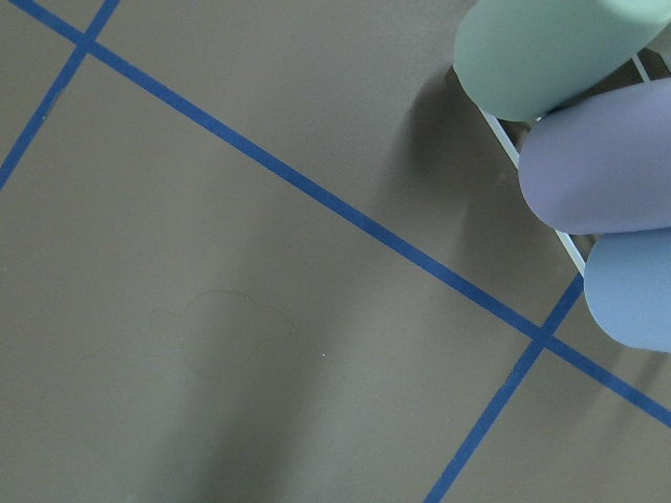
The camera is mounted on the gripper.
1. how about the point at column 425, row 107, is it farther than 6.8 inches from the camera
yes
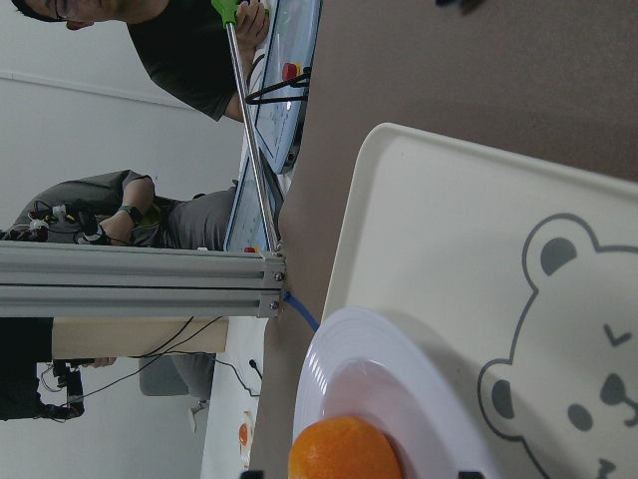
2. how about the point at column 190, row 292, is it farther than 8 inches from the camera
yes
